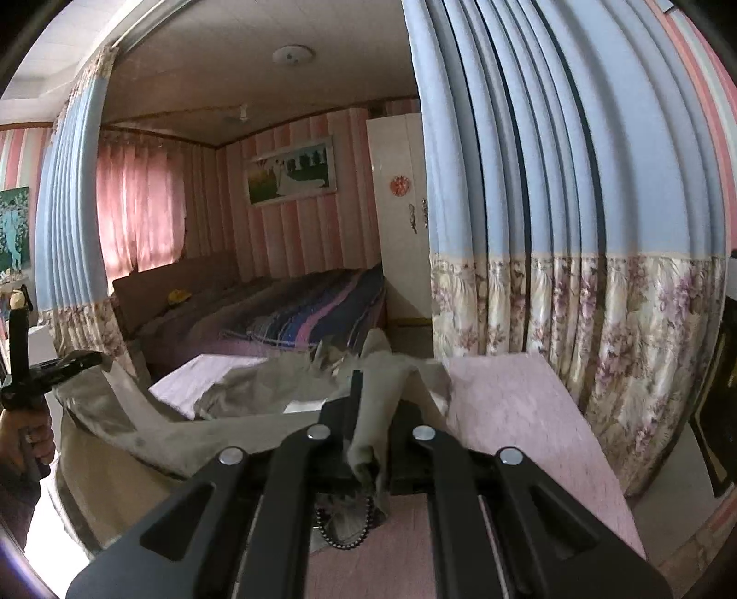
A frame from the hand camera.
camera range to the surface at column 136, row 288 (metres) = 2.108
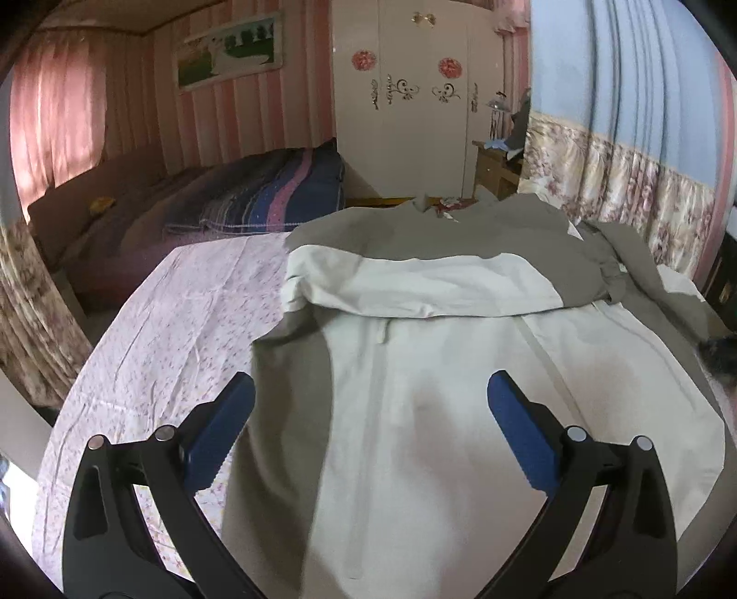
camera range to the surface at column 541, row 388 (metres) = 0.201
